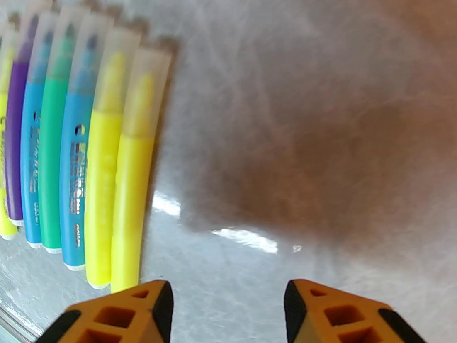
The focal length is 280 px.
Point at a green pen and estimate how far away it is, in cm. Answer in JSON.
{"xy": [55, 88], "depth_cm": 10.9}
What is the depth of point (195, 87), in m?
0.113
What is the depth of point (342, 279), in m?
0.122
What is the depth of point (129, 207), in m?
0.114
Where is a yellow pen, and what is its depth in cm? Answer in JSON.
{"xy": [149, 69], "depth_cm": 10.9}
